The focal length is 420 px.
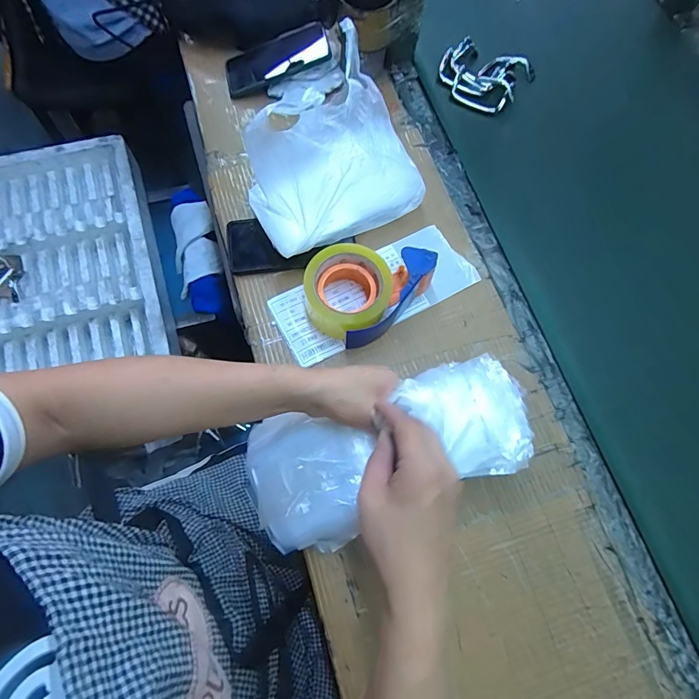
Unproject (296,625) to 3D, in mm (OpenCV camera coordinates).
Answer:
(-64, 331, 498)

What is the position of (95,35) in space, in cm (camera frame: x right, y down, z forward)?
(-49.5, -61.2, 80.8)

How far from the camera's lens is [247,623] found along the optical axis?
1.336 feet

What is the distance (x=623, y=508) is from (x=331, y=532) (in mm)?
335

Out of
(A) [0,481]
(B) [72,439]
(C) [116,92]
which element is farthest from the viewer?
(C) [116,92]

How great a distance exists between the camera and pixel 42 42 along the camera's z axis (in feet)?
2.884

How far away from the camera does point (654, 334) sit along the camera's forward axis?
636 mm

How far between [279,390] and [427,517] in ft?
0.532

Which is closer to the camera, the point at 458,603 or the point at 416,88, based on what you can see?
the point at 458,603

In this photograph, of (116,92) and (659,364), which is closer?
(659,364)

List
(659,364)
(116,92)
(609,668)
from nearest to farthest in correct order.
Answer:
1. (609,668)
2. (659,364)
3. (116,92)

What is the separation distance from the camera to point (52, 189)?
0.828m

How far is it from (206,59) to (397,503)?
2.440 feet

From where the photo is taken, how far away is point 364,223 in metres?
0.530

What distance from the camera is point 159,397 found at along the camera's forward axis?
0.344 m

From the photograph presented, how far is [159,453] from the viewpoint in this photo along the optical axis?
1002 millimetres

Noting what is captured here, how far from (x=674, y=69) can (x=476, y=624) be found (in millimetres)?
899

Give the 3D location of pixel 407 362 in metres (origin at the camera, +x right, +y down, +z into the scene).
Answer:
(0.072, 0.016, 0.512)

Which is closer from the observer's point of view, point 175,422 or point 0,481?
point 0,481

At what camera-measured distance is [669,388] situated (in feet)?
2.033

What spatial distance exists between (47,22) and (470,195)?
933 millimetres

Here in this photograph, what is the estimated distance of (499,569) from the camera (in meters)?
0.438

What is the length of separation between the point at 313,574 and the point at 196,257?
0.657 meters
